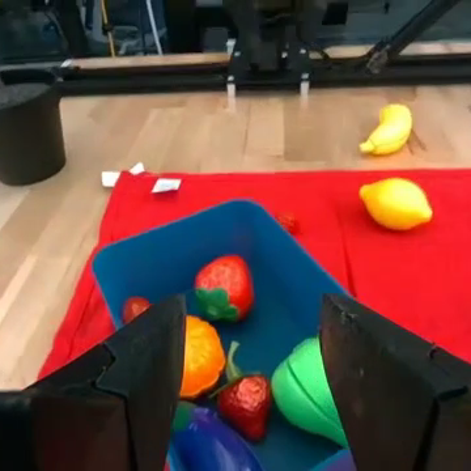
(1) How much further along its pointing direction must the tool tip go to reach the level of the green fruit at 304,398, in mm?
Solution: 86 millimetres more.
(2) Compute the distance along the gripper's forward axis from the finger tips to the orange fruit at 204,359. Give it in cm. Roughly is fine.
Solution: 12 centimetres ahead.
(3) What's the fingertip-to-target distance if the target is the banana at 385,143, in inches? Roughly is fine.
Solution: Estimated at 16 inches.
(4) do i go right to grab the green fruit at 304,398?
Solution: yes
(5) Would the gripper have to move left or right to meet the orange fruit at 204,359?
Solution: Left.
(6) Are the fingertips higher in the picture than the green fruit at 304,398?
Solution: Yes.
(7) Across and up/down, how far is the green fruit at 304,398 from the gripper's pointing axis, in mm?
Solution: In the gripper's frame, pointing the fingers straight at the green fruit at 304,398 calls for a shift of 37 millimetres to the right and 101 millimetres down.
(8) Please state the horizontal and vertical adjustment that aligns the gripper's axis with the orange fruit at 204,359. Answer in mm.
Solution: Shift 17 millimetres to the left and 99 millimetres down.
